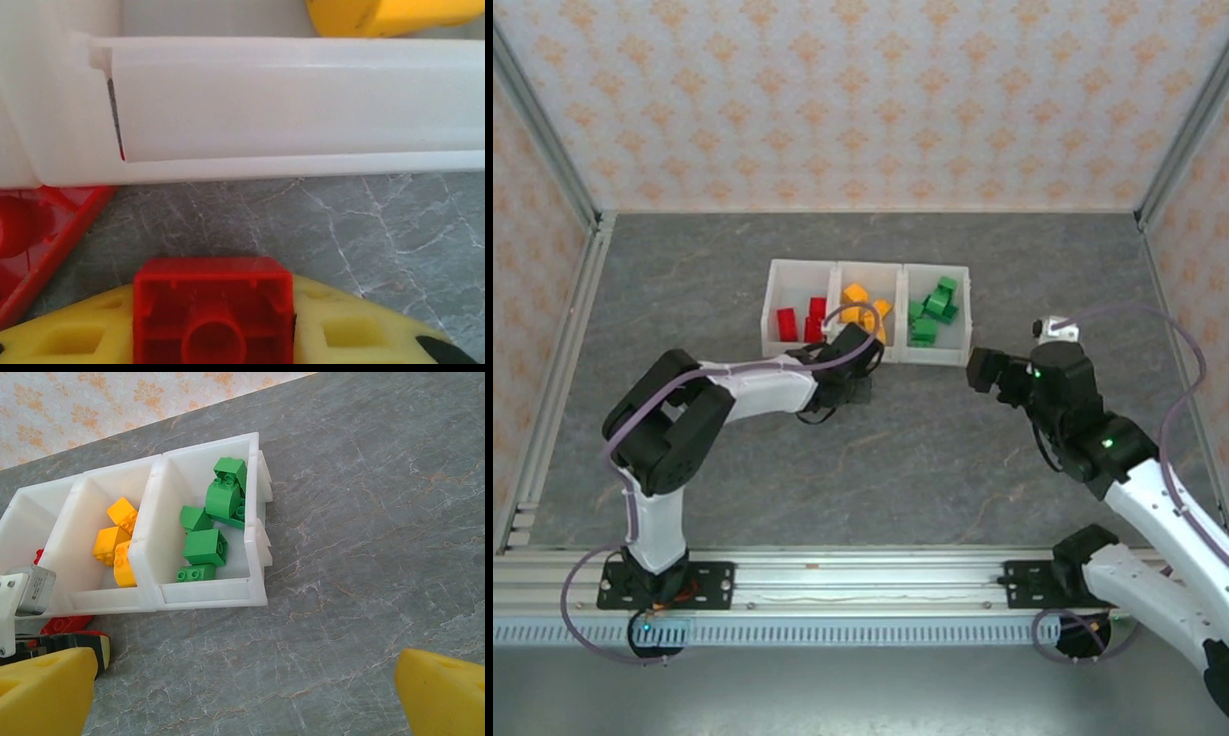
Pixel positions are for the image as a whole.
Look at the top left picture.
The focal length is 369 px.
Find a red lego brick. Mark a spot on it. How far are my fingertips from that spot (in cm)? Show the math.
Where the fingertips would meet: pixel (219, 297), depth ~ 9.4 cm
Red lego brick: pixel (213, 310), depth ~ 7.2 cm
Ahead = object depth - fingertip depth = 7.2 - 9.4 = -2.2 cm
Right of the fingertips ~ -0.1 cm
Down from the fingertips ~ -0.5 cm
Total distance = sqrt(ahead**2 + right**2 + down**2) = sqrt((-2.2)**2 + (-0.1)**2 + (-0.5)**2) = 2.3 cm
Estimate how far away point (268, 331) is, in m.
0.071
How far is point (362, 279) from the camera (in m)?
0.100
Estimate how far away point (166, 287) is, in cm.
7.5
